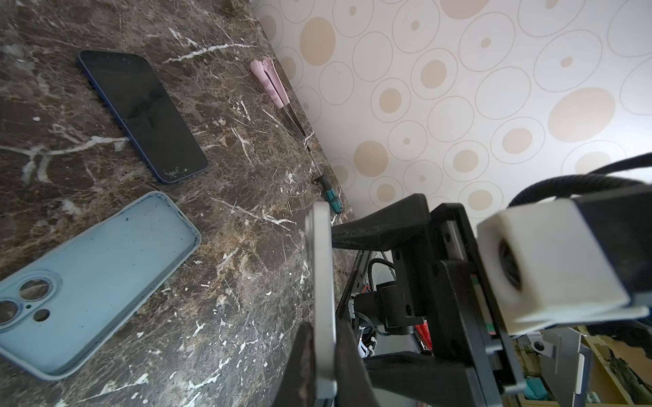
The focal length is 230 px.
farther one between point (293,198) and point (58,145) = point (293,198)
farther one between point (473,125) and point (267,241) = point (473,125)
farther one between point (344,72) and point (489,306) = point (344,72)
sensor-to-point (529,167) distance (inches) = 21.8
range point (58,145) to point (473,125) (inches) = 28.2
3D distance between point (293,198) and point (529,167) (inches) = 22.6
